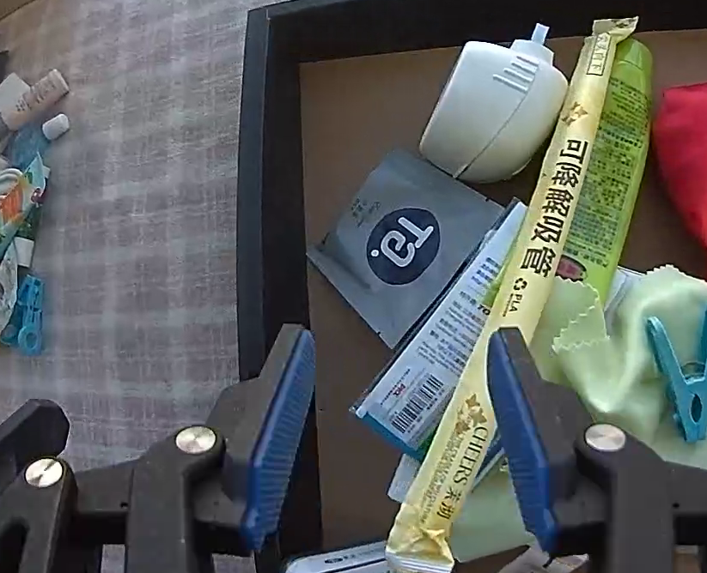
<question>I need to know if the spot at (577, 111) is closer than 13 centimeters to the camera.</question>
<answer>No.</answer>
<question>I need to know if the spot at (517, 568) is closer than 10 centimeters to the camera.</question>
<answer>No.</answer>
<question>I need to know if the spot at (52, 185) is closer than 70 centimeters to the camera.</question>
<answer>Yes.</answer>
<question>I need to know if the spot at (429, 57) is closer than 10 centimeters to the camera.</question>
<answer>No.</answer>
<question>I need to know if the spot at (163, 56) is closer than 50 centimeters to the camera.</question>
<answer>Yes.</answer>
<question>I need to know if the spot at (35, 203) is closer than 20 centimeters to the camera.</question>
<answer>No.</answer>
